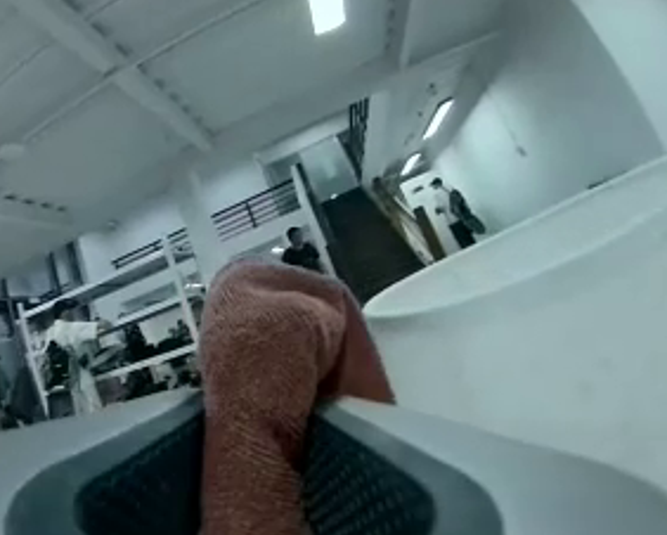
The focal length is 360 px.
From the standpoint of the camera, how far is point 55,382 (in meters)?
2.371

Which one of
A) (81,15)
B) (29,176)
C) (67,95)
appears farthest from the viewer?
(29,176)

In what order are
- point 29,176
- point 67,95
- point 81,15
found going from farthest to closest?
point 29,176, point 67,95, point 81,15

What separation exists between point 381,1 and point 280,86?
1.122 m

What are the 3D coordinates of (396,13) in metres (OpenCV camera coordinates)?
(0.571, -1.961, 2.425)

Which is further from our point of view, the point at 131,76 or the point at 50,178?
the point at 50,178

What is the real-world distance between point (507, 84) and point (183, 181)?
3497mm

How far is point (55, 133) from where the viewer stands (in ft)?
6.700

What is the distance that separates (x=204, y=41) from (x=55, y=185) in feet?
6.826

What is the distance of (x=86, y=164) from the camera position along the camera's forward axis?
2614 millimetres

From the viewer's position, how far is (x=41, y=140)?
2.005m

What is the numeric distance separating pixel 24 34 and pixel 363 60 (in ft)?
8.967

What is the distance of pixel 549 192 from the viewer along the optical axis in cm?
362.6

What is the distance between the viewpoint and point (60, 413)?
2.293 metres

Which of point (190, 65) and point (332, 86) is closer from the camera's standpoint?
point (190, 65)

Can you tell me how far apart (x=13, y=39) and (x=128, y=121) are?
1199mm

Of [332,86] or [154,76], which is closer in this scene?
[154,76]

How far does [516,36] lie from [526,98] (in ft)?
2.012

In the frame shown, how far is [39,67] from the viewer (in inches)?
57.07

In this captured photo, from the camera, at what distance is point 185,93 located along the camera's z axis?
2.398 metres

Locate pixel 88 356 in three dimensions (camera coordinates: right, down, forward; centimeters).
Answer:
(-208.0, 83.9, 263.3)

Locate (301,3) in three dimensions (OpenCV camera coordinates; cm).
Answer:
(-14.9, -176.0, 201.5)

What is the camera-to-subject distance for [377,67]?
3.067 meters
